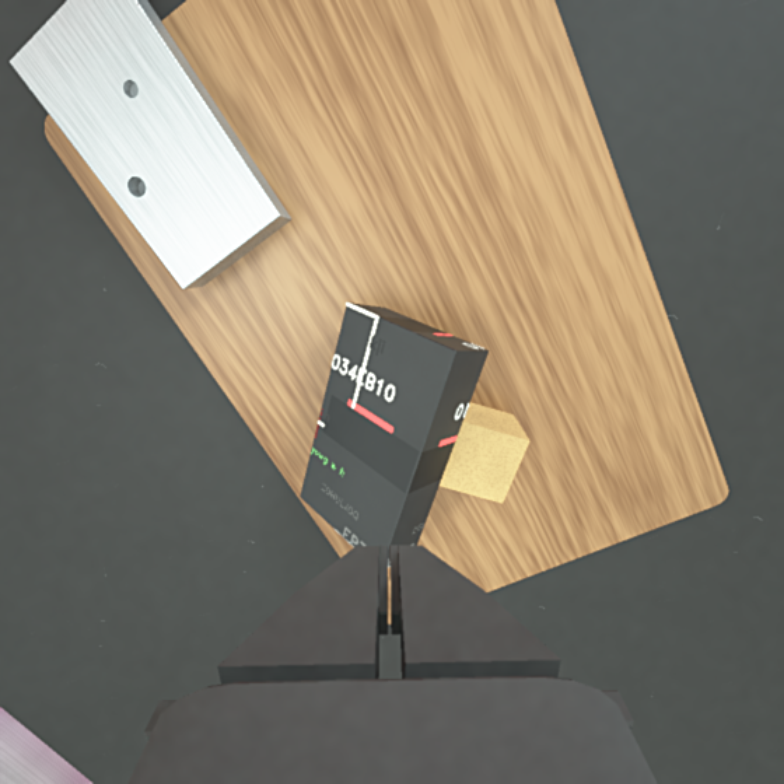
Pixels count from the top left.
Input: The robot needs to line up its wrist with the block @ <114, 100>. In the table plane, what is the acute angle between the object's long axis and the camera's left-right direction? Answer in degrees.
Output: 57
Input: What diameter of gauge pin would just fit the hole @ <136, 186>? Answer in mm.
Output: 10
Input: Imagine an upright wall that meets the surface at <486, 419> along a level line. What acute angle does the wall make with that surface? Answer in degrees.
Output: 0
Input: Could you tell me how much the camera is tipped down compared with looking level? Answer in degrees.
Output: 71
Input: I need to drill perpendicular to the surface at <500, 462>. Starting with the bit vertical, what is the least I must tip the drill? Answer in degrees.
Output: 0
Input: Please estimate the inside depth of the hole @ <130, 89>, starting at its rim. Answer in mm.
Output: 5
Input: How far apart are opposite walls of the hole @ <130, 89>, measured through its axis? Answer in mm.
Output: 7
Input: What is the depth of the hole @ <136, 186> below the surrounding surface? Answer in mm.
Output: 9
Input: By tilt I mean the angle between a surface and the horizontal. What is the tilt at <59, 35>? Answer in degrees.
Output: 0
